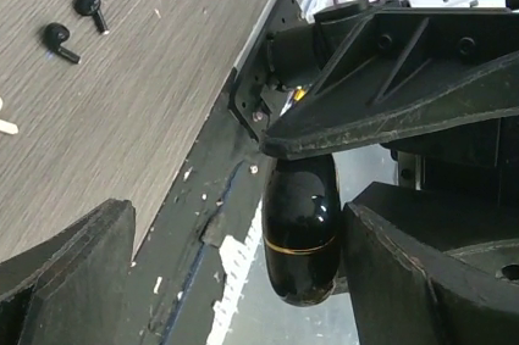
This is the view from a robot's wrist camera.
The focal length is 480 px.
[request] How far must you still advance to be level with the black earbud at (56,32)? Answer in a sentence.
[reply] The approach-axis offset between the TCP and the black earbud at (56,32) is 17.4 centimetres.
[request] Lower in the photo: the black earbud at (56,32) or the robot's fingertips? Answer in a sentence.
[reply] The robot's fingertips are lower in the photo.
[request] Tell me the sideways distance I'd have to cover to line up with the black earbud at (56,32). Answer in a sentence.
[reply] Laterally, the black earbud at (56,32) lies away from the gripper tips by 11.7 centimetres to the left.
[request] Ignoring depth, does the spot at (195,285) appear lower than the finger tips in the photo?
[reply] Yes.
